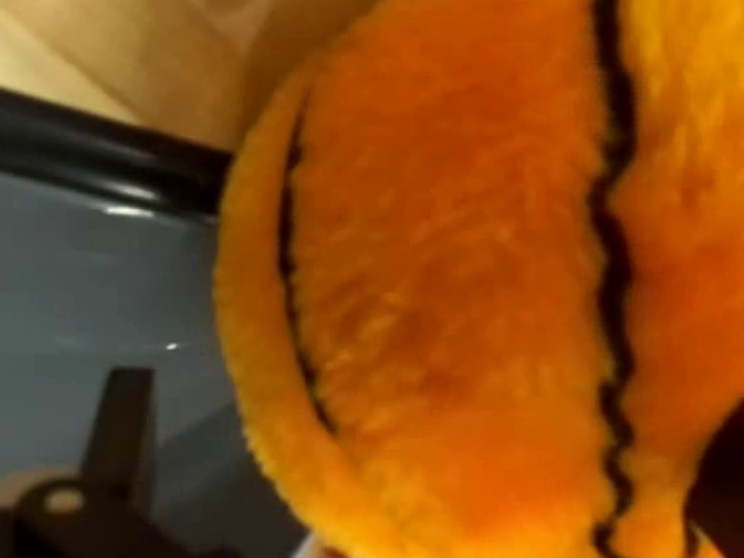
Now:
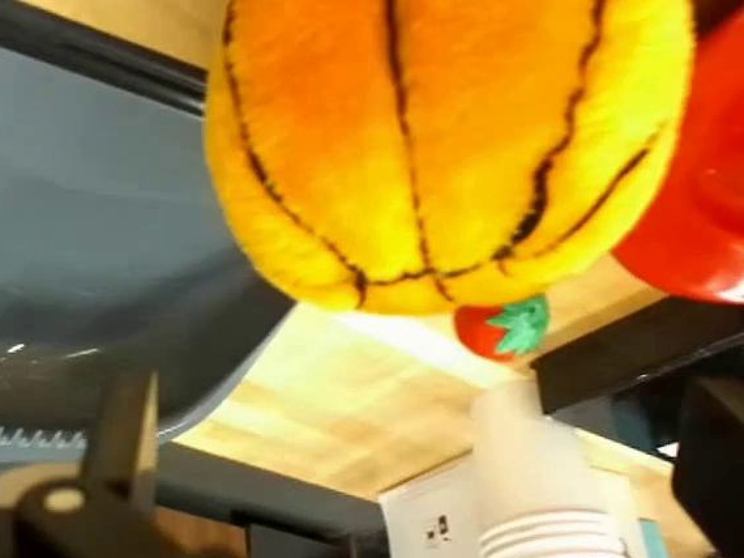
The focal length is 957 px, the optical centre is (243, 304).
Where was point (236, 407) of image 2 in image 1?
out of view
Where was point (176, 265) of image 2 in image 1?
out of view
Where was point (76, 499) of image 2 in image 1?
on the gripper
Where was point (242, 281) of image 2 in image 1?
out of view
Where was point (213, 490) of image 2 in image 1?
out of view
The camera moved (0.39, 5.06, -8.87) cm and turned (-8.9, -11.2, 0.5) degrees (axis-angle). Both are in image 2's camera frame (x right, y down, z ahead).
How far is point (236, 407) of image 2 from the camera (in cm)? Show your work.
In image 1: out of view, so can't triangulate
Estimated depth ≈ 58.7 cm
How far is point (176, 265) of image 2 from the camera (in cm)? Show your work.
In image 1: out of view, so can't triangulate
Estimated depth ≈ 42.0 cm
